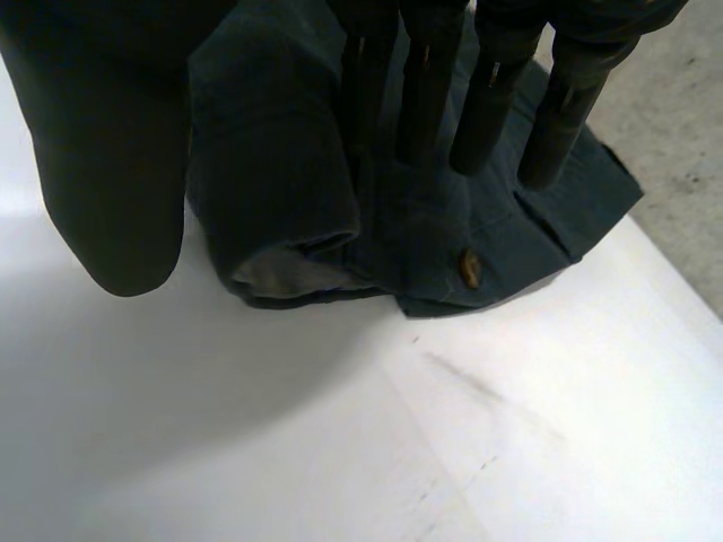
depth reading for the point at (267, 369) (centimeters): 13.7
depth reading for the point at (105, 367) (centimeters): 11.5
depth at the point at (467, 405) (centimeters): 17.2
